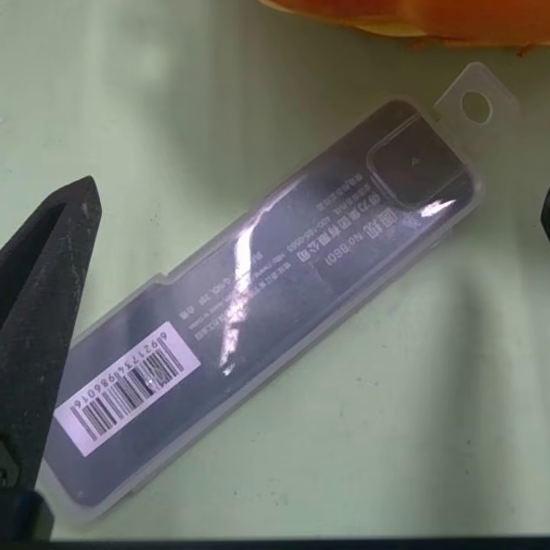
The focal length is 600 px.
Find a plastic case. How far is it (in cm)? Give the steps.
Location: (202, 335)
Endpoints: (203, 248), (293, 358)
Span in the image = √((293 - 203)² + (358 - 248)²) = 142 px
True span ≈ 3.4 cm
Depth = focal length · true span / span in the image = 600 · 3.4 / 142 = 14.4 cm
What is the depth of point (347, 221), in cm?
14.6
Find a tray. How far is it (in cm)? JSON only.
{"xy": [116, 71], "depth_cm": 17.2}
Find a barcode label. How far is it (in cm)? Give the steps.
Location: (161, 361)
Endpoints: (69, 434), (183, 342)
Span in the image = √((183 - 69)² + (434 - 342)²) = 146 px
True span ≈ 3.4 cm
Depth = focal length · true span / span in the image = 600 · 3.4 / 146 = 14.0 cm
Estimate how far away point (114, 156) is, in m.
0.167
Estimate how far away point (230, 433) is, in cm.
15.0
